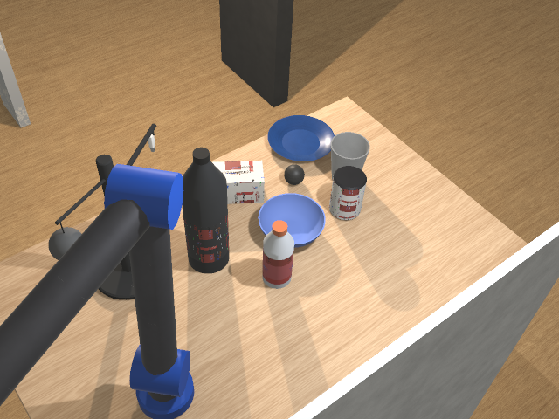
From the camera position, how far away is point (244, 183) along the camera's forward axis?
144.9 cm

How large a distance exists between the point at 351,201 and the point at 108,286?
1.786ft

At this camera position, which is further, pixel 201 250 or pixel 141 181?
pixel 201 250

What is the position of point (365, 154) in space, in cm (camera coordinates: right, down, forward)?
(19.6, -12.6, 146.5)

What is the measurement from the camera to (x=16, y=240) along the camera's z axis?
8.405 feet

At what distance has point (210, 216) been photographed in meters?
1.230

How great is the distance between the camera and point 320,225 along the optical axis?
4.678 feet

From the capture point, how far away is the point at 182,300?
4.336 feet

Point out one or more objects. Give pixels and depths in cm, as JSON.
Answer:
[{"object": "bottle", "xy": [205, 214], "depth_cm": 122.2}, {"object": "ball", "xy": [293, 175], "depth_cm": 150.9}, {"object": "cup", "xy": [348, 149], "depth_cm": 154.3}, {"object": "can", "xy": [347, 192], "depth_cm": 140.3}]

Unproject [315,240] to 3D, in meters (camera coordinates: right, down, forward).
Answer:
(0.081, 0.069, 1.436)

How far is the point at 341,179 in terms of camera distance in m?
1.410

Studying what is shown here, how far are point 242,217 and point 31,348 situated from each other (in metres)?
0.764

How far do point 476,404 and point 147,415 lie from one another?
3.754ft

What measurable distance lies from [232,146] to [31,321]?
7.367ft

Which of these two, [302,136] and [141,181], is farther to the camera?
[302,136]

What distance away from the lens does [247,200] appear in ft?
4.896

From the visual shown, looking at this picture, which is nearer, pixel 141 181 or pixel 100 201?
pixel 141 181

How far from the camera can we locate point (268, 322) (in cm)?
129.5
